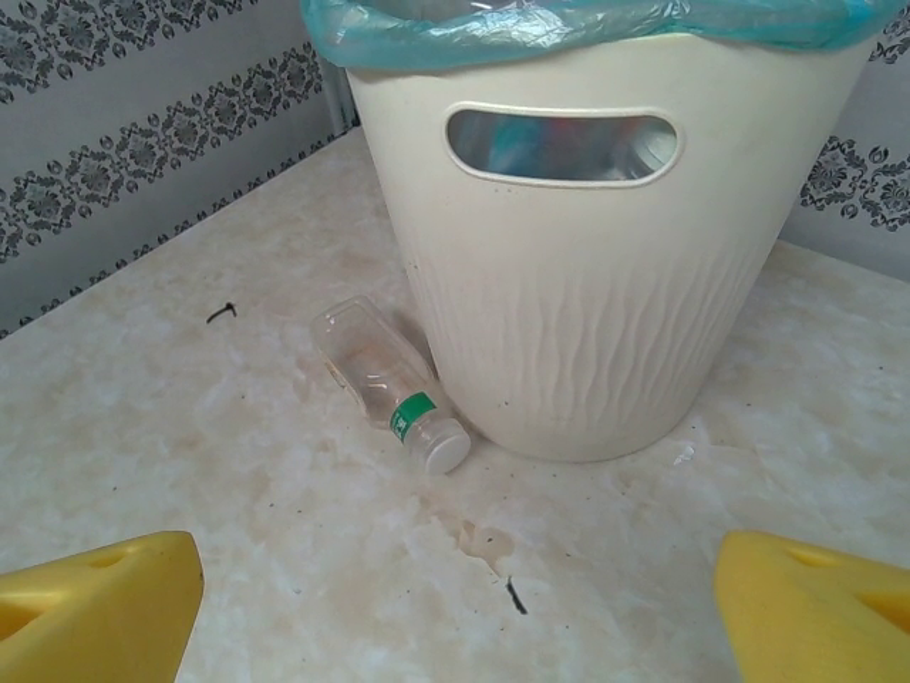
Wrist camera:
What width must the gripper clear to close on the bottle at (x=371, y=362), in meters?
0.060

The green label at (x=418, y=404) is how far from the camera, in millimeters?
399

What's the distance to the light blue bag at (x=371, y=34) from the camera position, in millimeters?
210

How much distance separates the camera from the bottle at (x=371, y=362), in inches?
17.1

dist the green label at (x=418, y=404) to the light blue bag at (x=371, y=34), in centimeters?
24.7

